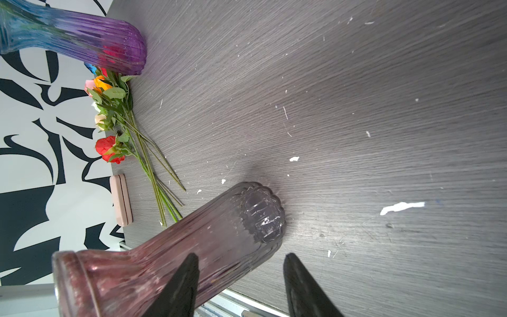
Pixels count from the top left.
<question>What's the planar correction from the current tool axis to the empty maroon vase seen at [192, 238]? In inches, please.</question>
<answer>2.1 inches to the left; 2.2 inches down</answer>
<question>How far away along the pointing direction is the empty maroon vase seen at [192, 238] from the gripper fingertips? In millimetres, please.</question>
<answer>62 millimetres</answer>
